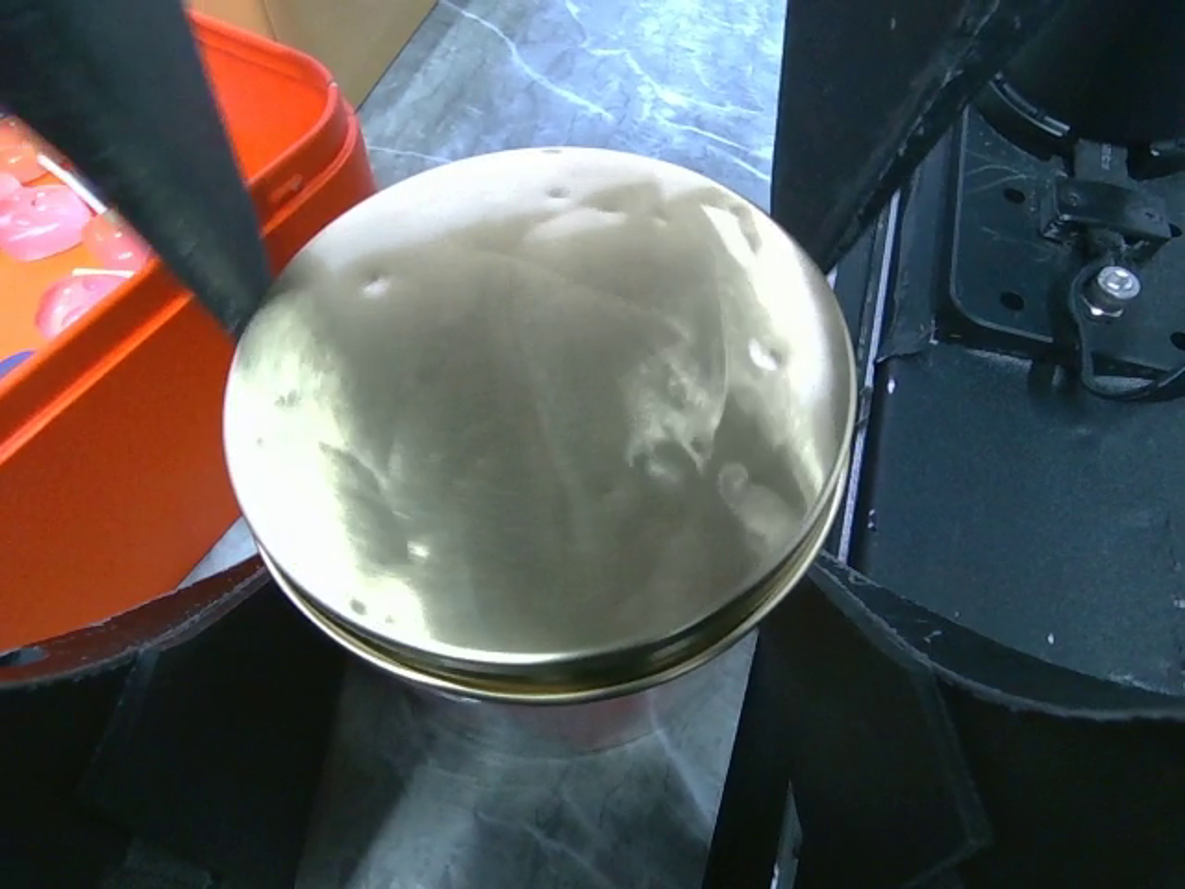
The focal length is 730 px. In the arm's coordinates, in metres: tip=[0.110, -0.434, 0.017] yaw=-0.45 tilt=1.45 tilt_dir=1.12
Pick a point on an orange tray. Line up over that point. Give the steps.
Orange tray: pixel (117, 499)
Going straight down, the gripper lands at: (561, 535)
Gap right in the picture ≈ -0.077 m
Gap up in the picture ≈ -0.007 m, ignoring height (the point only appears above the landing spot because of the viewpoint)
Picture right, in the arm's axes = (cos(yaw), sin(yaw)) = (cos(-0.45), sin(-0.45)) = (0.900, -0.435)
Picture up, in the arm's axes = (-sin(yaw), cos(yaw)) = (0.435, 0.900)
Move = gap right * picture right + gap up * picture up = -0.077 * (0.900, -0.435) + (-0.007) * (0.435, 0.900) = (-0.072, 0.027) m
Target = tip + move = (0.110, -0.434) + (-0.072, 0.027) = (0.038, -0.407) m
Length of the move = sqrt((-0.072)^2 + 0.027^2) = 0.077 m
Lined up to begin with (within 0.02 m)? 0.077 >= 0.02, so no
